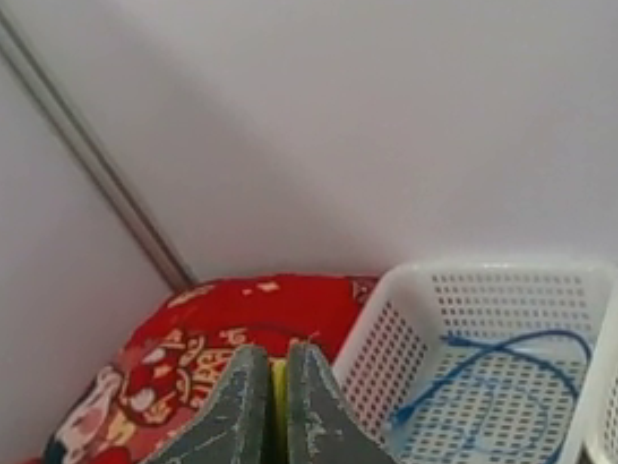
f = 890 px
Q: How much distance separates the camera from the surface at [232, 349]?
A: 88.5cm
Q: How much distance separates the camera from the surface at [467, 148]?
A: 83.1cm
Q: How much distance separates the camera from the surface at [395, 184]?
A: 90.6cm
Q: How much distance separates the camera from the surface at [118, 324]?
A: 111.4cm
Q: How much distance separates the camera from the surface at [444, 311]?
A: 97.5cm
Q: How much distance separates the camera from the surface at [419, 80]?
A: 79.8cm
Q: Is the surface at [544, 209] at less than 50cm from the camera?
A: no
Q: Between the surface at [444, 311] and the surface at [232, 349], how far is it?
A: 24.5cm
